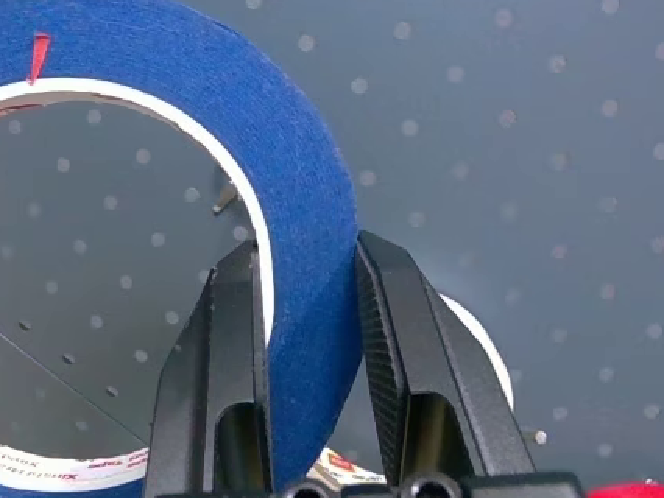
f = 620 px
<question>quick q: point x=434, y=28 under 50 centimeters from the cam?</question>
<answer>Yes.</answer>
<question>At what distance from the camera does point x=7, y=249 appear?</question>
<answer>Approximately 24.0 centimeters.</answer>
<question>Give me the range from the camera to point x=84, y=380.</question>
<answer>It's 24.8 centimeters away.</answer>
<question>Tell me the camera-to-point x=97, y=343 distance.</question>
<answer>Maybe 24.5 centimeters.</answer>
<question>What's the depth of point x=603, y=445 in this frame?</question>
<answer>24.4 centimeters, roughly.</answer>
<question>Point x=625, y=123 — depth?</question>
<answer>22.0 centimeters.</answer>
